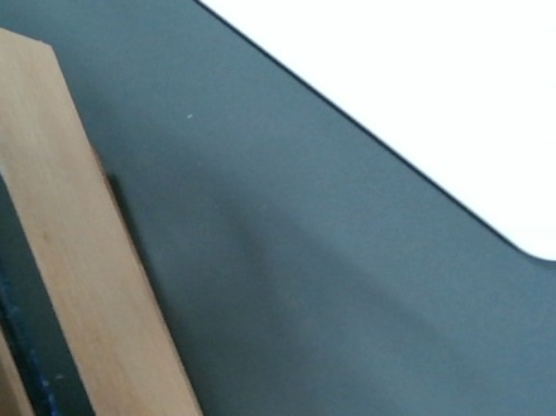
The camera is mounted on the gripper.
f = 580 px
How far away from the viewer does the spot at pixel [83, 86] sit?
~0.442 m

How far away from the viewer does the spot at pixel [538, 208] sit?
~0.344 m

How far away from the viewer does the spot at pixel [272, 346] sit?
~0.401 m

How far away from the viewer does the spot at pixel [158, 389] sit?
~0.226 m

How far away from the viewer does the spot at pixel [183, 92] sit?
~0.416 m

